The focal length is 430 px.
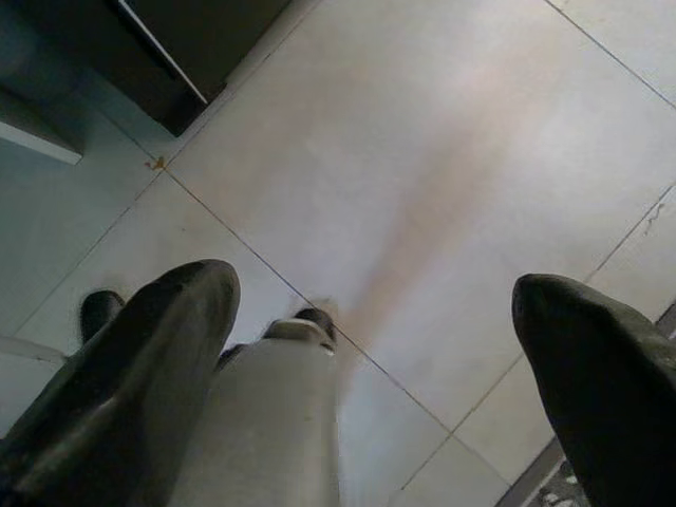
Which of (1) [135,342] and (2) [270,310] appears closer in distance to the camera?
(1) [135,342]

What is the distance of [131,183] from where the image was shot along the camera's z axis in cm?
64.3

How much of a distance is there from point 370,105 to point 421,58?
110 mm

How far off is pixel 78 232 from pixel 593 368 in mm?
713

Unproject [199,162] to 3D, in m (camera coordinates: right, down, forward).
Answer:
(-0.211, -0.130, 0.646)

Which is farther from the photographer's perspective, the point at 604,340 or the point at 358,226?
the point at 358,226

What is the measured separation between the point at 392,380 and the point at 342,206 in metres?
0.269

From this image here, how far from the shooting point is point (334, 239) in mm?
641

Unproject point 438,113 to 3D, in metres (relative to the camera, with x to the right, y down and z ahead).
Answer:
(0.153, -0.207, 0.655)

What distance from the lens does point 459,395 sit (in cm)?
63.1

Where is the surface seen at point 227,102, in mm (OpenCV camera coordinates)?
(-170, -222, 653)

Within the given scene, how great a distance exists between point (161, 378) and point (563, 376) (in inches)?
2.80

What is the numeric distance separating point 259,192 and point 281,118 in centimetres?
11.9

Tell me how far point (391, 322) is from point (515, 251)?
8.45 inches

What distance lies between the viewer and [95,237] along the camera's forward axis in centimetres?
63.7

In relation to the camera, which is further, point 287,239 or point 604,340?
point 287,239

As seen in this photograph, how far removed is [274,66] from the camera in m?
0.658

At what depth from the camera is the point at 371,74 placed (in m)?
0.658

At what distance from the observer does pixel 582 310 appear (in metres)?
0.076

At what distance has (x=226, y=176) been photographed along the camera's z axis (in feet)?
2.114

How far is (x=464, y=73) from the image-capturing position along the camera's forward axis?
2.170 feet
